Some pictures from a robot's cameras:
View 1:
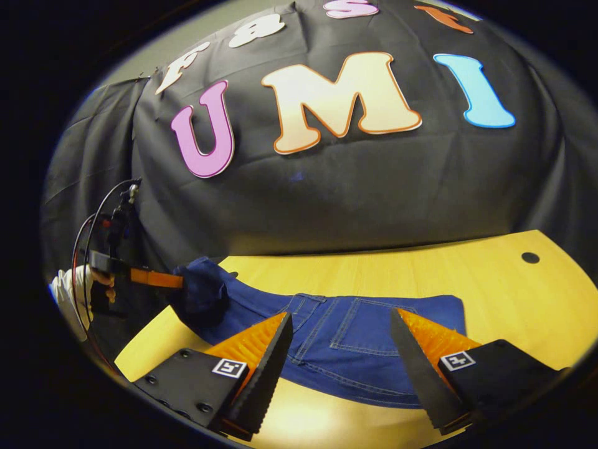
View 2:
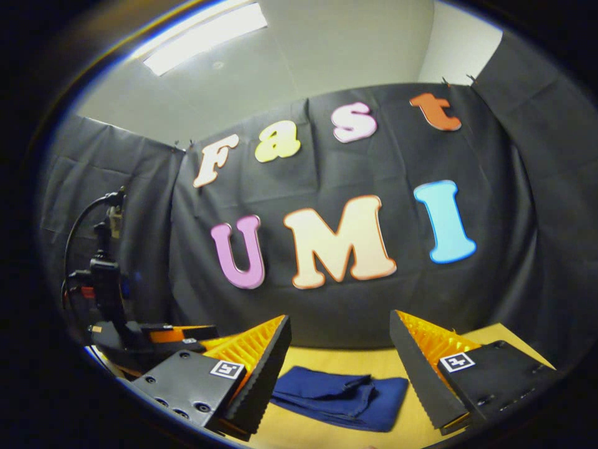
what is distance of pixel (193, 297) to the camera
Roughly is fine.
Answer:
920 mm.
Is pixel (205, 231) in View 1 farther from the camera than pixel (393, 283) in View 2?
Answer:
Yes.
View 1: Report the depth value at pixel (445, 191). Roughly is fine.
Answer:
378 mm.
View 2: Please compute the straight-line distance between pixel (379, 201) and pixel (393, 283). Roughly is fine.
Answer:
312 mm.
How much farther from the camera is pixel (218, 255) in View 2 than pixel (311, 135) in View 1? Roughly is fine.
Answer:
409 mm.
